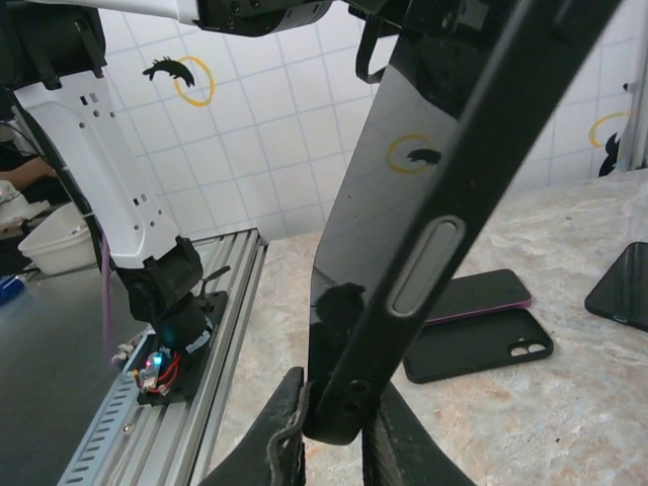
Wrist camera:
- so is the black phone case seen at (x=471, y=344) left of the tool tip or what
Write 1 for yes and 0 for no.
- 0
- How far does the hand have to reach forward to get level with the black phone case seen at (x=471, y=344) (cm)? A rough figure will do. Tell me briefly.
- Estimated 26 cm.
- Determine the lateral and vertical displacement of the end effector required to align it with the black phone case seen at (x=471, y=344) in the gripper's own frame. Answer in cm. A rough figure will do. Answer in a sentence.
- Go 15 cm to the right and 21 cm down.
